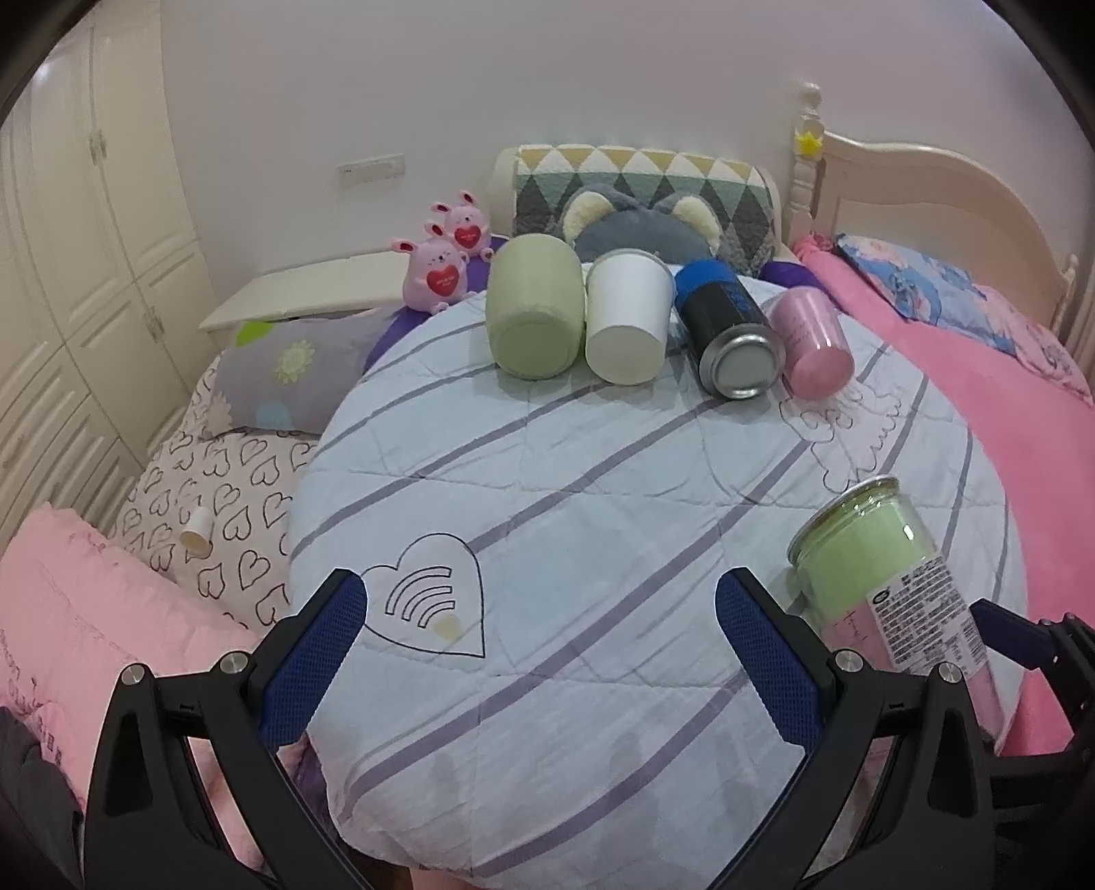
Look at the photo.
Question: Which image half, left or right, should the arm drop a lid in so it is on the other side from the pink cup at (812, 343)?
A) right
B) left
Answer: B

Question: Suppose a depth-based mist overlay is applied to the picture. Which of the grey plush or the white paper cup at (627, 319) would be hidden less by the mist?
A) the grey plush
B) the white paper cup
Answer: B

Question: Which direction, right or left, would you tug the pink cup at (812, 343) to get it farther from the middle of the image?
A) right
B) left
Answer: A

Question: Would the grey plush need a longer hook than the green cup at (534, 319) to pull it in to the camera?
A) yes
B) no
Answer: A

